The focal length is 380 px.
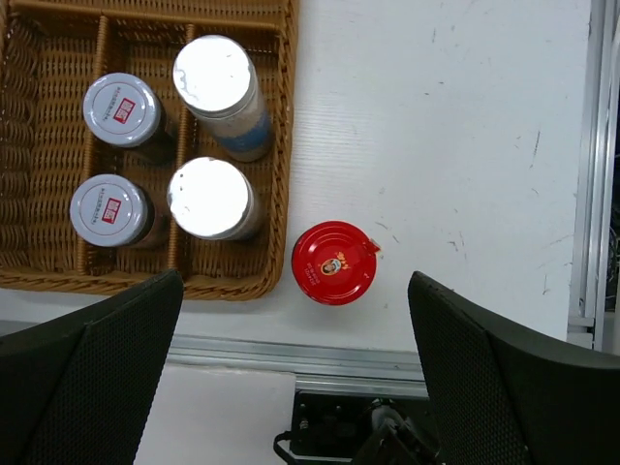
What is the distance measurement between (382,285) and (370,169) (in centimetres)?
13.3

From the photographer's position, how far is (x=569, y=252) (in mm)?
441

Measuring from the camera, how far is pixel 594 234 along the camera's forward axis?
17.96 inches

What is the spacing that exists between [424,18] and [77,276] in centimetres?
46.6

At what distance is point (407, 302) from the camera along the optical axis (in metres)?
0.433

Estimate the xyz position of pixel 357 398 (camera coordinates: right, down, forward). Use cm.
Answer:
(5.4, 18.0, 42.4)

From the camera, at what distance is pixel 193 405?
1.367ft

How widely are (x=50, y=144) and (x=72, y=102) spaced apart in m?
0.052

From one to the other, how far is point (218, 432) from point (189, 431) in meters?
0.032

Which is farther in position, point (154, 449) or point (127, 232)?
point (154, 449)

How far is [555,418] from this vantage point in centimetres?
6.0

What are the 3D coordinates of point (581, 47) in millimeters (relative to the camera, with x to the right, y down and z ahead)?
(322, -226, 445)

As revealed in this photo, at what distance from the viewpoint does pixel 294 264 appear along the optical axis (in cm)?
29.4

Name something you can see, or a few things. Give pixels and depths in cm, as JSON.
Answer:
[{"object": "jar lids", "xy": [121, 109], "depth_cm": 31.9}, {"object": "tray", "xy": [287, 107], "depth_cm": 36.9}, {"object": "table", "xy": [436, 145], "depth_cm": 43.6}]

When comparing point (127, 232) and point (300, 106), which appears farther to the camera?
point (300, 106)

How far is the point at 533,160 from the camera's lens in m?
0.441

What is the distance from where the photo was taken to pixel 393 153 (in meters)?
0.434
